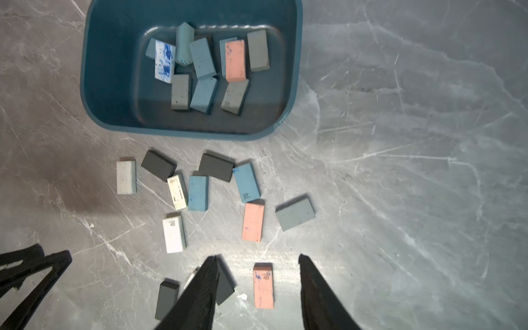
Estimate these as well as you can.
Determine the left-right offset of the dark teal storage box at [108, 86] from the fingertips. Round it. Probably 19 cm left.
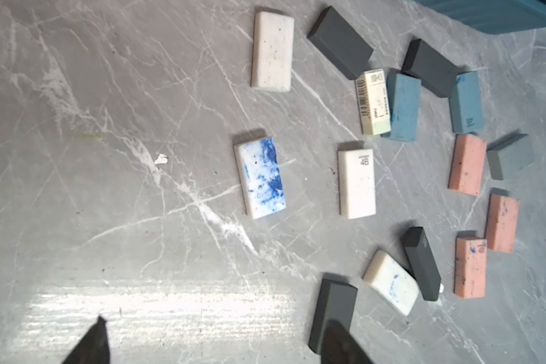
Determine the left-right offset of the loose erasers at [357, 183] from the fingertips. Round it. Probably 10 cm right.
